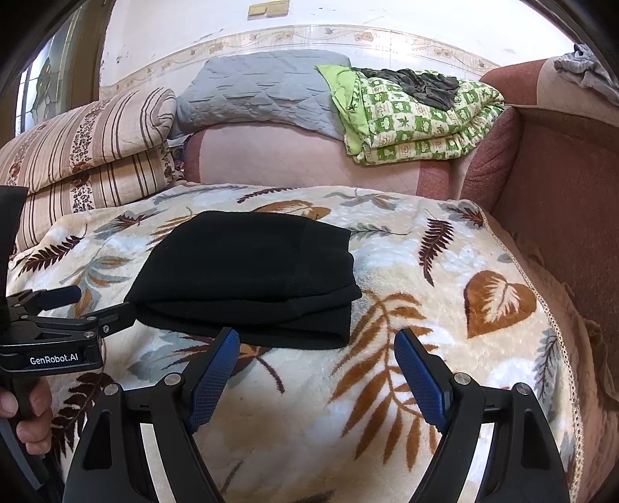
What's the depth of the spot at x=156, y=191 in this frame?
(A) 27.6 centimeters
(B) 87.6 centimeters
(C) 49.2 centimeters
C
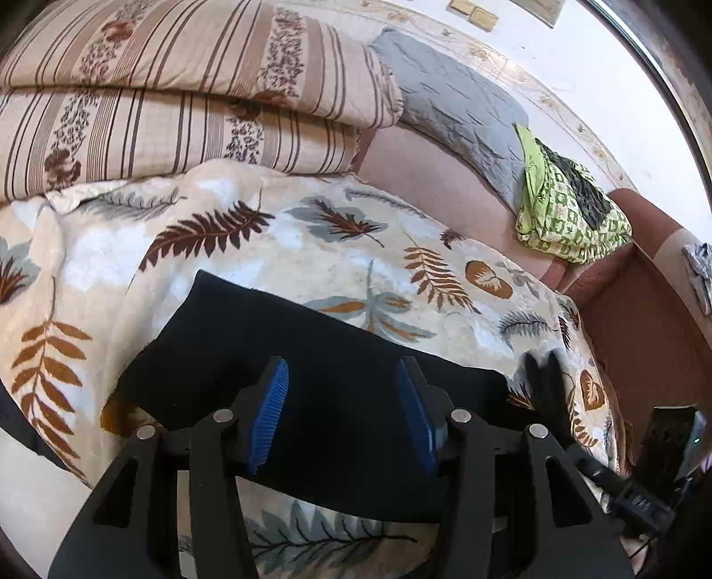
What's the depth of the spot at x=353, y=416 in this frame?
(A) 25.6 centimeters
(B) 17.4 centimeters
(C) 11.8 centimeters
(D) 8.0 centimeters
B
